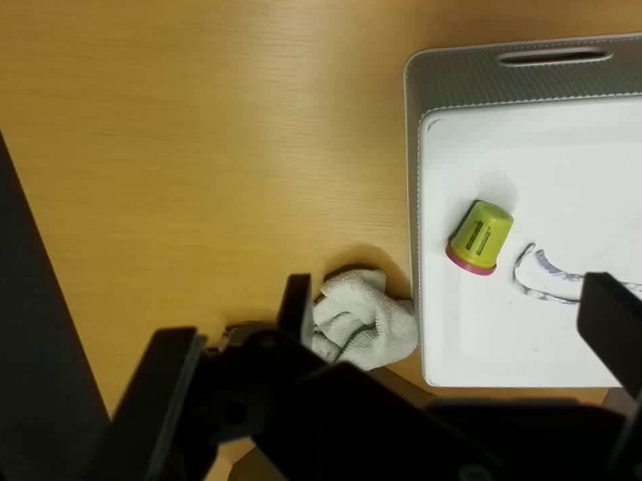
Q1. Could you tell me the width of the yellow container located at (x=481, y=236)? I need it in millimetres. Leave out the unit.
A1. 44

